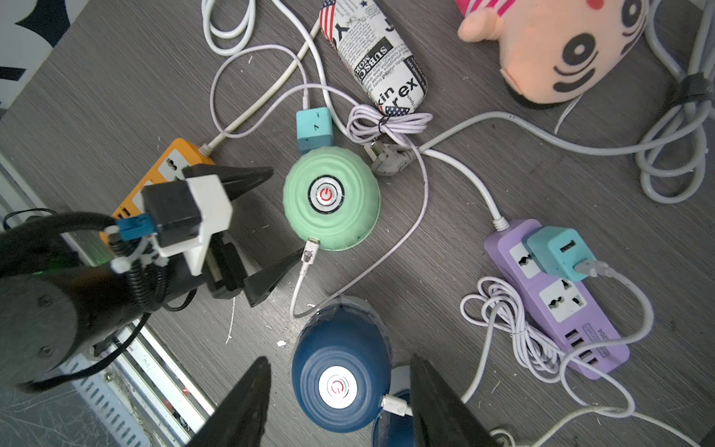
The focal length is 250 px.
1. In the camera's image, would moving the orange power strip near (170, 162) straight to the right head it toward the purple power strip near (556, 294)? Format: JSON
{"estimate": "yes"}
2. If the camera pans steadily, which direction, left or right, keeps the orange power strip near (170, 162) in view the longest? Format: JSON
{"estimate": "left"}
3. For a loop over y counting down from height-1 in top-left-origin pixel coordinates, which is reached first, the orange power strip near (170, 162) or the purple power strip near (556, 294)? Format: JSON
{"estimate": "the purple power strip"}
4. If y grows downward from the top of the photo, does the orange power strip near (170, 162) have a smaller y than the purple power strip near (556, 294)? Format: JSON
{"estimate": "yes"}
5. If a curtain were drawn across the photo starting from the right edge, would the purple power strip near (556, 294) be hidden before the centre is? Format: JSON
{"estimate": "yes"}
